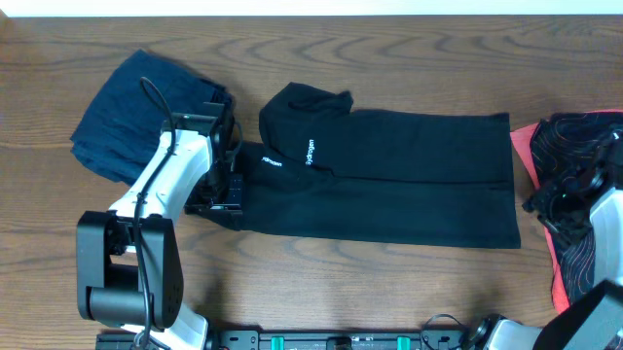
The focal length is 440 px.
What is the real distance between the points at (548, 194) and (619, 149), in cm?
13.9
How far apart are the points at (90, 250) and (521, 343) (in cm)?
53.6
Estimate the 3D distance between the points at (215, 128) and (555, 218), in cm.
56.0
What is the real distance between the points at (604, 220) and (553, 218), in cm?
19.3
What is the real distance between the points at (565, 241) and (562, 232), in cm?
2.8
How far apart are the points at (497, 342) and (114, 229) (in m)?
0.549
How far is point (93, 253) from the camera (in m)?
0.450
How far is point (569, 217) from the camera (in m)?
0.695
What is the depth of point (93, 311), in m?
0.463
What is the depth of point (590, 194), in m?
0.600
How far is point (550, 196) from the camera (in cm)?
74.7
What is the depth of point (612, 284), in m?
0.423
